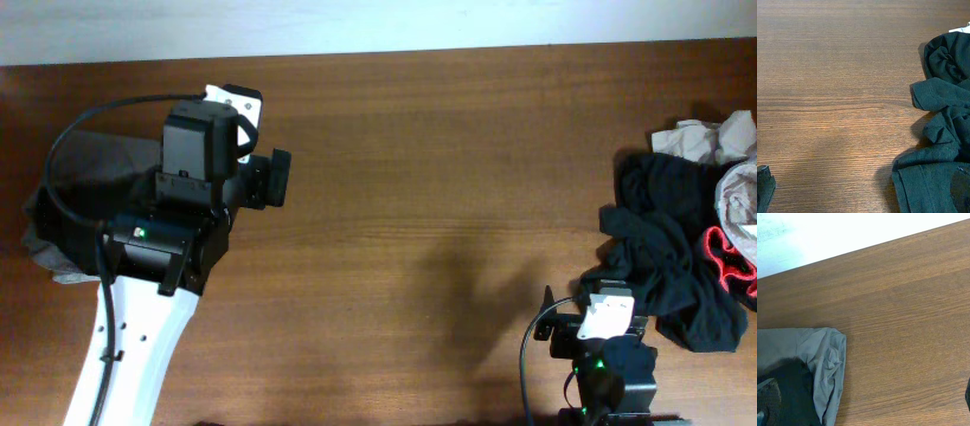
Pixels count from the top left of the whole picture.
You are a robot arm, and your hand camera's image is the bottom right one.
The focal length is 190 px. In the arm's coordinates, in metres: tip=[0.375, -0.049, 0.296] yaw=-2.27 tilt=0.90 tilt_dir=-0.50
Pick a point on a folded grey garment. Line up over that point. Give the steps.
Folded grey garment: pixel (797, 355)
Spot straight below the gripper: (911, 400)
Gap right in the image ≈ -0.232 m
Gap up in the image ≈ 0.087 m
Image right, in the arm's axes = (cos(yaw), sin(yaw)) = (cos(-2.27), sin(-2.27)) = (-0.644, -0.765)
Image up, in the arm's axes = (-sin(yaw), cos(yaw)) = (0.765, -0.644)
Move = gap right × image right + gap up × image up = -0.232 × (-0.644, -0.765) + 0.087 × (0.765, -0.644) = (0.216, 0.121) m
Target = tip + move = (0.375, -0.049) + (0.216, 0.121) = (0.591, 0.072) m
Distance to move = √(0.216² + 0.121²) = 0.248 m
Lined up before the move (within 0.02 m)? 0.248 ≥ 0.02, so no
